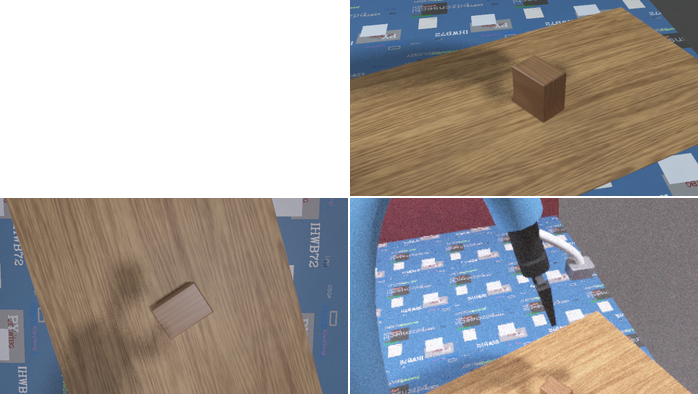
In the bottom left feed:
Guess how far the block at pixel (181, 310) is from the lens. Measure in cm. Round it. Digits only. 29
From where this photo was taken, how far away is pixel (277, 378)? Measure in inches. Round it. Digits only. 14
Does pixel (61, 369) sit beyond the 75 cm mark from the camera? no
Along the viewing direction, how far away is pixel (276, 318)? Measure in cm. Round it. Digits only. 35
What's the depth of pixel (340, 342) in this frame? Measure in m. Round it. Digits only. 0.35
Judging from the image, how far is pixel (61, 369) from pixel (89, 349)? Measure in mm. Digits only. 51
